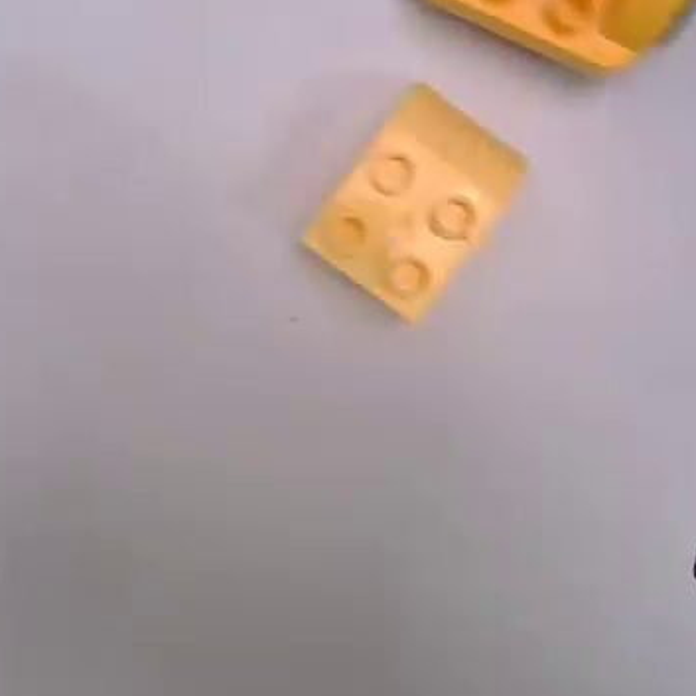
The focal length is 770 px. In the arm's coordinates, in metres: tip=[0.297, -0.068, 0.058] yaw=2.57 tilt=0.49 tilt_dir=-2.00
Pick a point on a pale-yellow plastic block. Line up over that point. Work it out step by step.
Pale-yellow plastic block: pixel (415, 209)
Where the gripper would land: (338, 426)
Error right in the image ≈ 0.018 m
Error up in the image ≈ 0.050 m
Image right, in the arm's axes = (cos(yaw), sin(yaw)) = (cos(2.57), sin(2.57)) = (-0.841, 0.541)
Image up, in the arm's axes = (-sin(yaw), cos(yaw)) = (-0.541, -0.841)
Move = error right * image right + error up * image up = 0.018 * (-0.841, 0.541) + 0.050 * (-0.541, -0.841) = (-0.042, -0.032) m
Goal = tip + move = (0.297, -0.068) + (-0.042, -0.032) = (0.255, -0.100) m
Distance to move = sqrt((-0.042)^2 + (-0.032)^2) = 0.053 m
Lined up before moving (within 0.02 m)? 0.053 >= 0.02, so no
